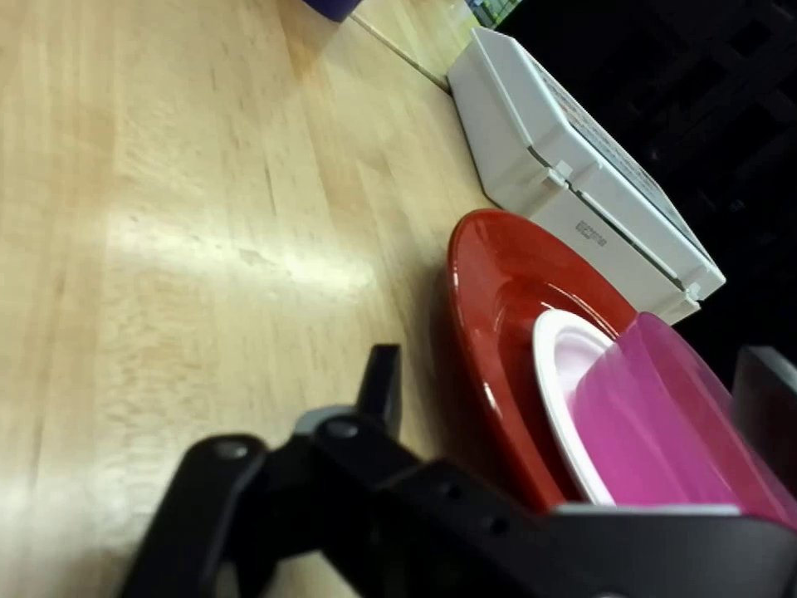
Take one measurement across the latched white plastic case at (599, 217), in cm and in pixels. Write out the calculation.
Physical size ≈ 28.5 cm
Endpoints: (450, 65), (692, 312)
Size in the image = √((692 − 450)² + (312 − 65)²) = 346 px
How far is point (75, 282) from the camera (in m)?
0.129
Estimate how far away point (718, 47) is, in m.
1.198
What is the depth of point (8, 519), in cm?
9.4
